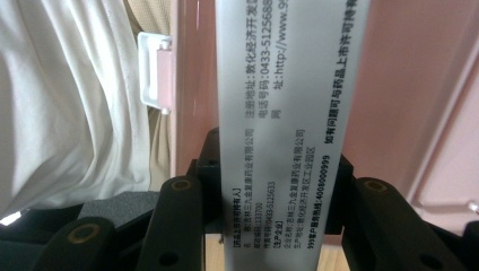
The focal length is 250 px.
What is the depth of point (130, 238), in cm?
6.8
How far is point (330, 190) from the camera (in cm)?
7.3
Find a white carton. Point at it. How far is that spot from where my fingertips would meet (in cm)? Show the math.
Where the fingertips would meet: at (258, 149), depth ≈ 11.2 cm
White carton: at (282, 113), depth ≈ 6.3 cm
Forward = object depth - fingertip depth = 6.3 - 11.2 = -4.9 cm
Right of the fingertips ≈ 0.2 cm
Down from the fingertips ≈ -1.2 cm
Straight-line distance = sqrt(forward^2 + right^2 + down^2) = sqrt((-4.9)^2 + 0.2^2 + (-1.2)^2) = 5.0 cm
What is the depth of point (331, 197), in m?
0.074
